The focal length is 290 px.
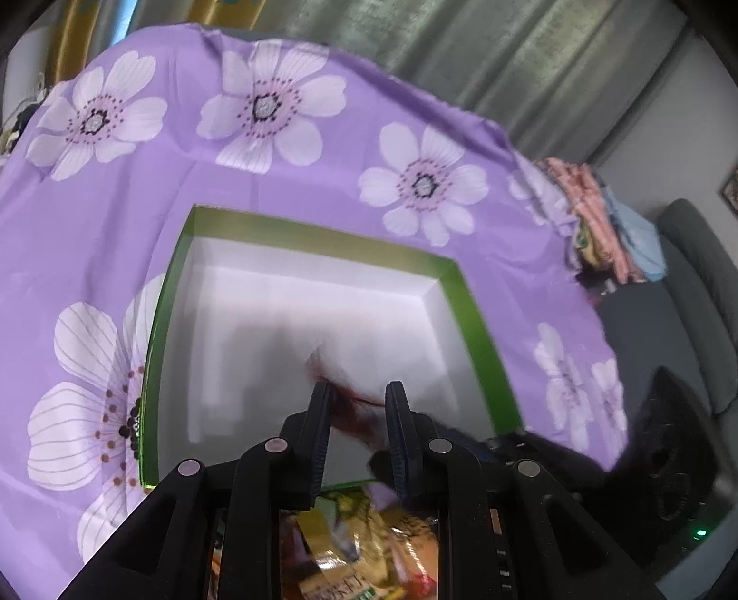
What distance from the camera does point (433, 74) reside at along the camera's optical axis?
2.338 ft

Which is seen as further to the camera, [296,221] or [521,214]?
[521,214]

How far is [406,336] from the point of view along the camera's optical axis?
0.31 meters

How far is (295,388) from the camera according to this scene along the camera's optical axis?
0.717 ft

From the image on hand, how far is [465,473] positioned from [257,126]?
18.29 inches

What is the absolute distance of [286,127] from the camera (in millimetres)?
374

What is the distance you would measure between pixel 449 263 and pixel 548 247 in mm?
400

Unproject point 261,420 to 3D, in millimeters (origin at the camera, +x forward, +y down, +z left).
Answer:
(190, 87, 78)

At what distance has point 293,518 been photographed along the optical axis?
0.12 metres

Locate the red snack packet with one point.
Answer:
(350, 398)

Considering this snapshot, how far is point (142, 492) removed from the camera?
0.377 ft

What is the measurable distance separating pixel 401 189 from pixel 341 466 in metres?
0.43

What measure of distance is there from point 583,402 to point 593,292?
1.267 feet

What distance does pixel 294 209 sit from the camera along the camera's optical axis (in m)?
0.36

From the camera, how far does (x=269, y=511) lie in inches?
1.94

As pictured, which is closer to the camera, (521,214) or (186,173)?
(186,173)

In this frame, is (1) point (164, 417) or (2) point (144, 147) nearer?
(1) point (164, 417)

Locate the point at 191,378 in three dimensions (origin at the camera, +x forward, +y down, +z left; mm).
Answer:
(182, 57, 130)
